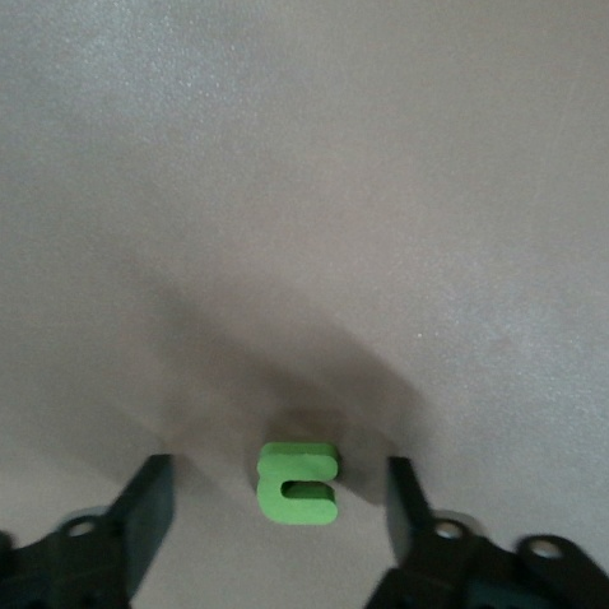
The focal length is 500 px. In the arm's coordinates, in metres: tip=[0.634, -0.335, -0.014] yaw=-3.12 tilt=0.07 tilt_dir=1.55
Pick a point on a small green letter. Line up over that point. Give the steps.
Small green letter: pixel (293, 497)
Where the gripper would land: (278, 495)
Gap right in the picture ~ 0.005 m
Gap up in the picture ~ 0.007 m
Picture right, in the arm's axes = (cos(yaw), sin(yaw)) = (cos(-3.12), sin(-3.12)) = (-1.000, -0.022)
Picture up, in the arm's axes = (-sin(yaw), cos(yaw)) = (0.022, -1.000)
Move = gap right * picture right + gap up * picture up = 0.005 * (-1.000, -0.022) + 0.007 * (0.022, -1.000) = (-0.005, -0.007) m
Goal = tip + move = (0.634, -0.335) + (-0.005, -0.007) = (0.629, -0.342) m
Distance to move = sqrt((-0.005)**2 + (-0.007)**2) = 0.009 m
Lined up to begin with (within 0.02 m)? 0.009 < 0.02, so yes
